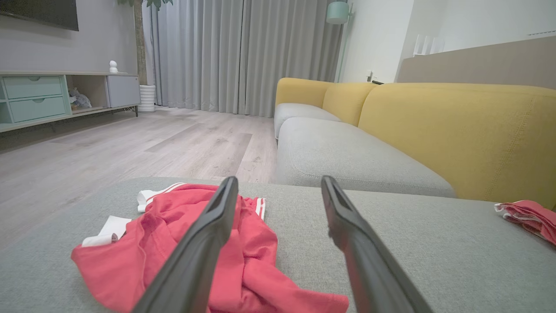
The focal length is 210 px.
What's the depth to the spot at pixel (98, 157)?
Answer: 53.6 in
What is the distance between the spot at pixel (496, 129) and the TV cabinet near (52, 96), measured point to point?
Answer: 99.8 in
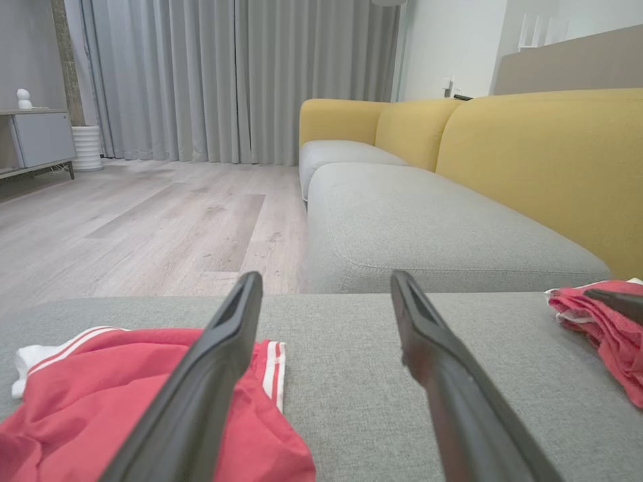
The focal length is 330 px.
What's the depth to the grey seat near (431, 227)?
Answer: 25.8 in
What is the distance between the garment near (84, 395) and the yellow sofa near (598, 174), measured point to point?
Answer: 37.4 in
